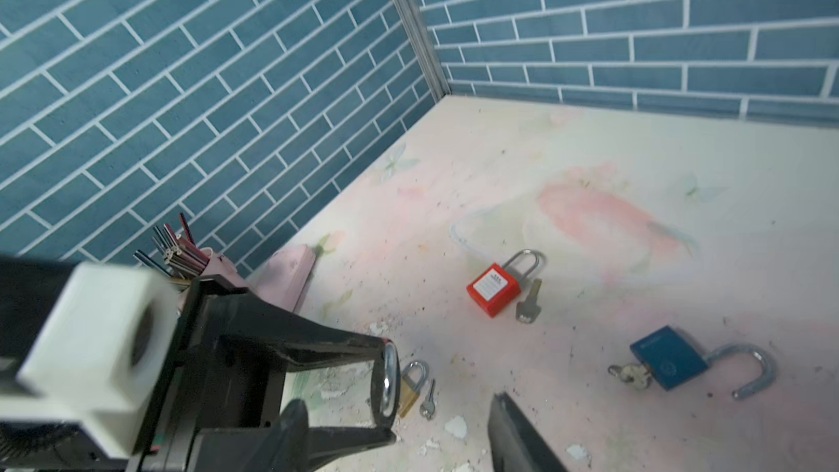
Question: To put the red padlock near (494, 290) where the blue padlock near (666, 356) is, should it go right or left in the photo?
Answer: right

Question: Would advancing the gripper 9 centimetres along its pointing direction carry the fingertips beyond the point level with the blue padlock near (666, 356)?
Answer: nope

